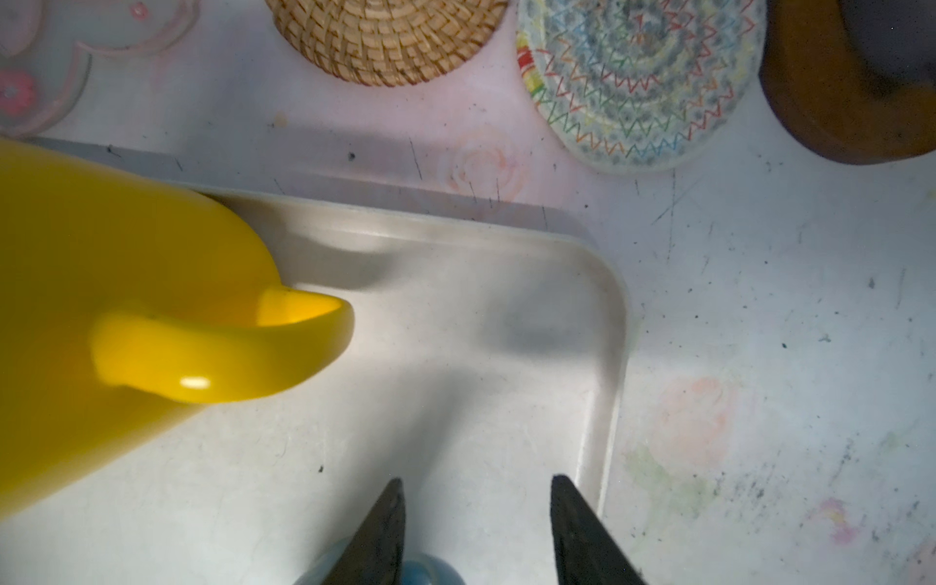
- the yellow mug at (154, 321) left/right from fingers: 2.5 inches left.
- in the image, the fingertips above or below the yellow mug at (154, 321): Below.
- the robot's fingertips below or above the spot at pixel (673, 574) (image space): Above.
